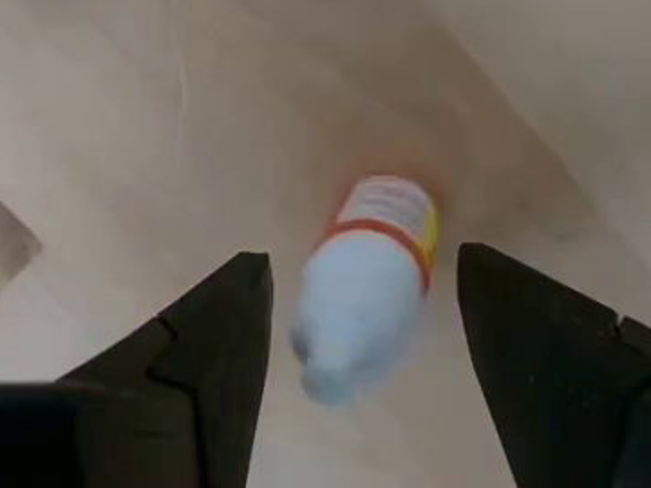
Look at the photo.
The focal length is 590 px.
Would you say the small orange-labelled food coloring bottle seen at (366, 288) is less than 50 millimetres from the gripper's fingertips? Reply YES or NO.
YES
